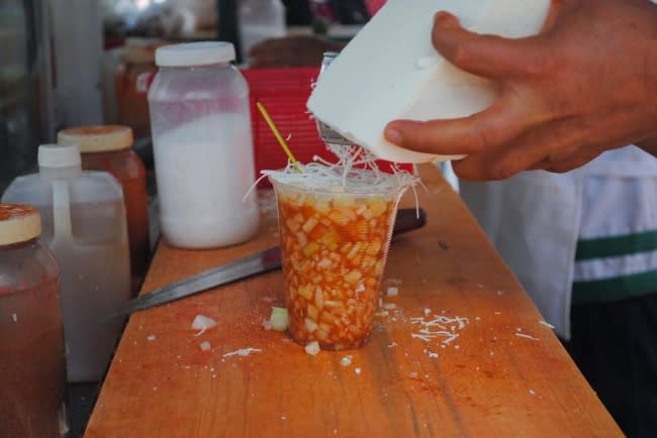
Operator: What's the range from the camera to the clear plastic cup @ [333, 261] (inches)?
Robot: 42.1 inches
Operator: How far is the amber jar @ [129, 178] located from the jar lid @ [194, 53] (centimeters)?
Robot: 14.9 centimeters
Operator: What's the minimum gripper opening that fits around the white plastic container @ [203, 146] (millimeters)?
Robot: 98 millimeters
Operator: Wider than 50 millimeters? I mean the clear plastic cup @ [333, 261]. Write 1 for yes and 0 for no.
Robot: 1
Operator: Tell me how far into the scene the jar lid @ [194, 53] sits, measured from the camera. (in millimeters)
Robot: 1258 millimeters
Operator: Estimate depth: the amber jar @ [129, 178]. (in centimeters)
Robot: 131.2 centimeters
